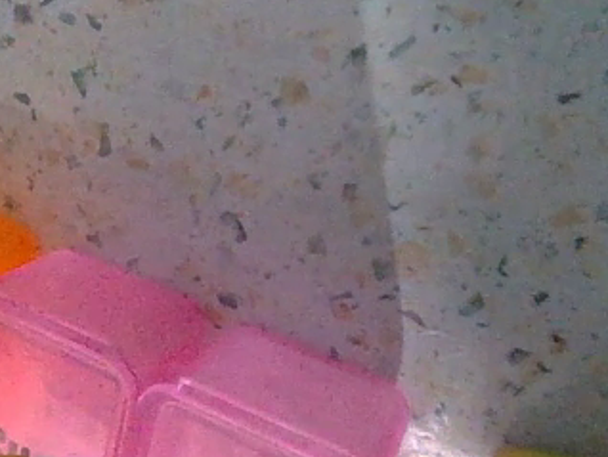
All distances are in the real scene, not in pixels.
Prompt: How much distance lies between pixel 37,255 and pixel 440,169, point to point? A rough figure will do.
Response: They're about 2 in apart.

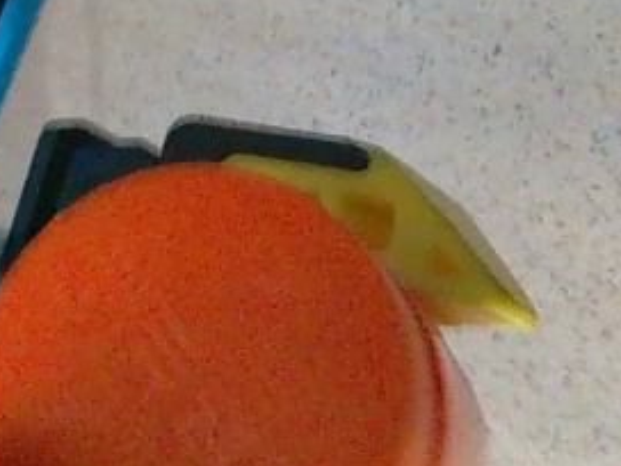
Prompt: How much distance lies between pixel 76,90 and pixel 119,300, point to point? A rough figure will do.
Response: They're about 22 in apart.

